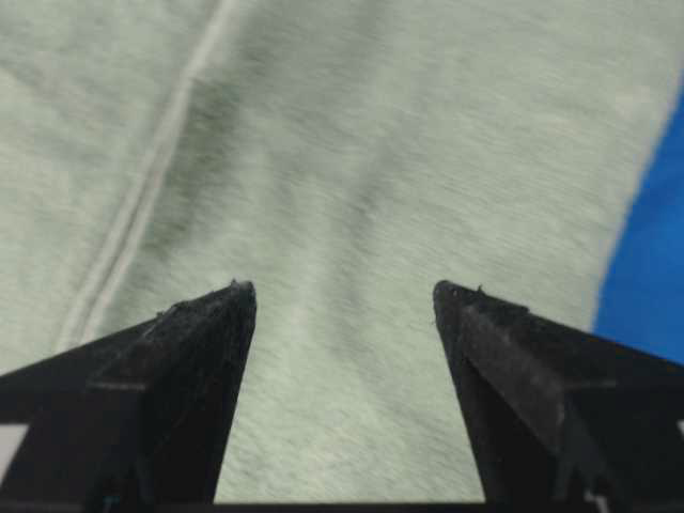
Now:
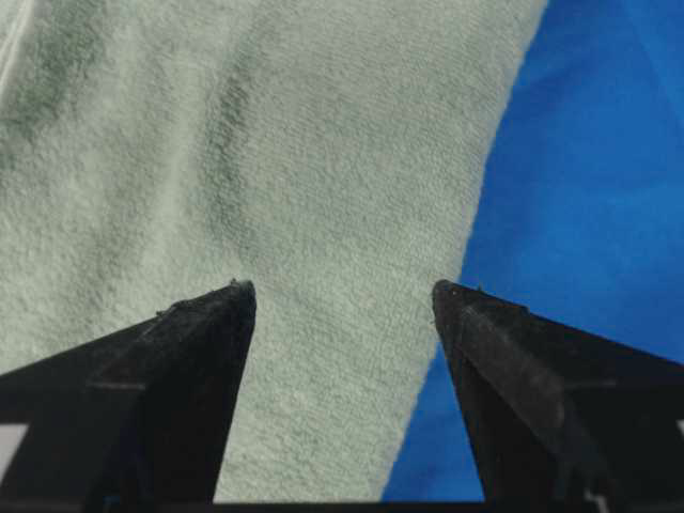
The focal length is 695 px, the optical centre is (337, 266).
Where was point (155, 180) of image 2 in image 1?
[282, 301]
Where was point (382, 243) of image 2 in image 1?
hidden
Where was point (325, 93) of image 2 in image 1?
[448, 224]
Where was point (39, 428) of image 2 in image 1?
on the gripper
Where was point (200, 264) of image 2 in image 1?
[324, 384]
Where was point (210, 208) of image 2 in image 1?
[335, 331]
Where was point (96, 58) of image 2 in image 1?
[227, 183]
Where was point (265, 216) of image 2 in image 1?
[388, 340]
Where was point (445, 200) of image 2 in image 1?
hidden
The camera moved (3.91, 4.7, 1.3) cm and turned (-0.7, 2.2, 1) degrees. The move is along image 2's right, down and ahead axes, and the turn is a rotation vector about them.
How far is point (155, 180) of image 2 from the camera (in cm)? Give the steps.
Same point in image 1: (282, 301)
Lens distortion: small
Without the rotation = (282, 301) rotated by (0.7, -2.2, -1) degrees = (256, 294)
Shift in y = 294 - 180 = 114 px
Pixels from centre = 294 - 266 = 28 px
Depth = (focal length * move down - pixels from centre * move ahead) / shift = (695 * 4.7 - 28 * 1.3) / 114 = (3266.5 - 36.4) / 114 = 3230.1 / 114 = 28.3 cm
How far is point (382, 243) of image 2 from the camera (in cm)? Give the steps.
Same point in image 1: hidden, so can't triangulate
Depth by eye ~ 27.4 cm
